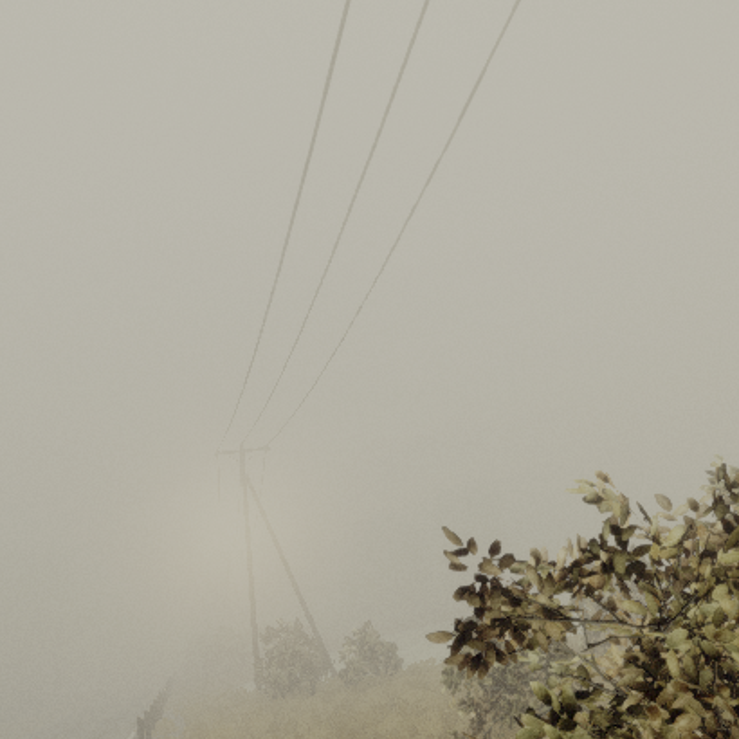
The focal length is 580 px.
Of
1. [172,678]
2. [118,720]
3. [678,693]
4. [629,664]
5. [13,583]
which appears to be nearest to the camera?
[678,693]

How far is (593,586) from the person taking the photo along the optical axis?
3408 mm

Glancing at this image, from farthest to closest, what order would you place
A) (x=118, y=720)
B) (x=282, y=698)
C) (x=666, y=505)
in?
1. (x=118, y=720)
2. (x=282, y=698)
3. (x=666, y=505)

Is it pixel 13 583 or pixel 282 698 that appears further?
pixel 13 583

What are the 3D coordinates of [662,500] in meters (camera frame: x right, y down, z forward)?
(2.01, 0.91, 3.96)

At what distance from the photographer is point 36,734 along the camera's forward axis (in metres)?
33.3

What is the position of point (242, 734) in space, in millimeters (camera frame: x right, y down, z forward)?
(-3722, 10813, 17346)

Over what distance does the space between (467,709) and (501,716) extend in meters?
0.91

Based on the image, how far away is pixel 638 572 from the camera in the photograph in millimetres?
3222

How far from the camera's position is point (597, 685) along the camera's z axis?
3.28 m

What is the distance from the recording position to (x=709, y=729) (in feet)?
8.80

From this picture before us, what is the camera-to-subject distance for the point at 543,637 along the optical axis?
3.31m

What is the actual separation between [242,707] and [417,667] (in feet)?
23.9

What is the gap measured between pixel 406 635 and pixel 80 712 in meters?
26.1

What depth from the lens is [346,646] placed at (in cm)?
2212

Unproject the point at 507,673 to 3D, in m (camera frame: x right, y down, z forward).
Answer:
(2.34, 5.14, 9.84)

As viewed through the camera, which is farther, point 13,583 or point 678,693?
point 13,583

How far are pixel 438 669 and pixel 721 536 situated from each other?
1920 cm

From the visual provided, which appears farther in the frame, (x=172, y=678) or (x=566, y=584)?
(x=172, y=678)

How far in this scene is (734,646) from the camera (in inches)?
101

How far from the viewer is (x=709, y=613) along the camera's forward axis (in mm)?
2828
